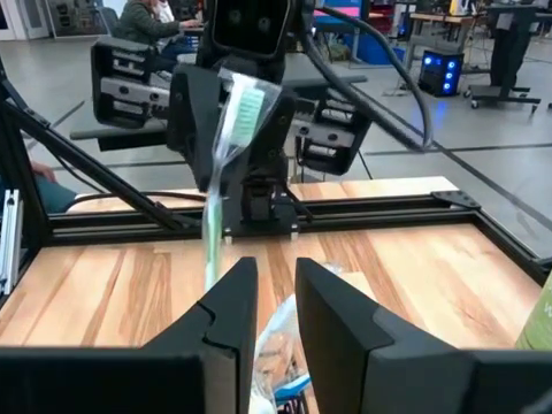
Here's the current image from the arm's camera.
Q1. What is the true 3D distance from the point at <24, 20> to the point at <282, 207> in centimetres? Digits only.
A1. 595

Q2. So how far is the point at <220, 38> from the point at <468, 296> in centimetres? Digits only.
A2. 46

Q3. So how far away from us is the point at <505, 280> in this picture in centimetres? Digits only.
A3. 54

Q4. Length of the straight line joining the point at <145, 168> and the point at <505, 280> in centimetres? Digits only.
A4. 270

Q5. The point at <468, 296> is how far from the camera in centimetres? Digits only.
A5. 51

Q6. Range to the point at <24, 20> in centimetres? Digits only.
A6. 476

Q7. Let me know the depth of the point at <282, 207>. Answer in centimetres. Digits only.
A7. 64

